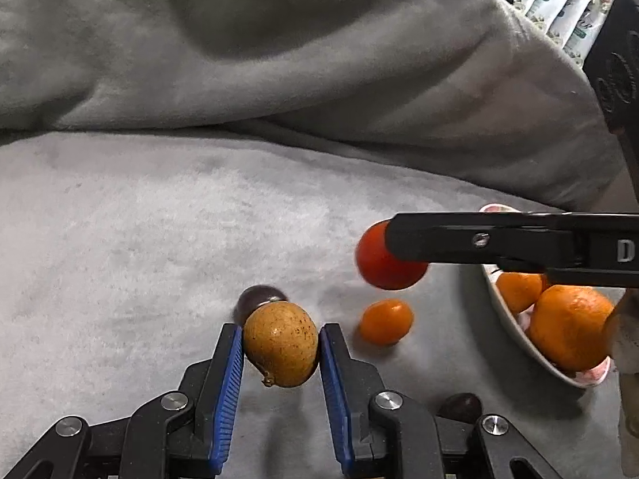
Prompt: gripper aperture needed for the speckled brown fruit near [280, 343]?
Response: The width across the speckled brown fruit near [280, 343] works out to 2.4 centimetres.

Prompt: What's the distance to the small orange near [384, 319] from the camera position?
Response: The camera is separated from the small orange near [384, 319] by 17.1 centimetres.

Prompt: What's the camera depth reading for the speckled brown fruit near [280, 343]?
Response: Looking through the camera, the speckled brown fruit near [280, 343] is about 10.9 centimetres away.

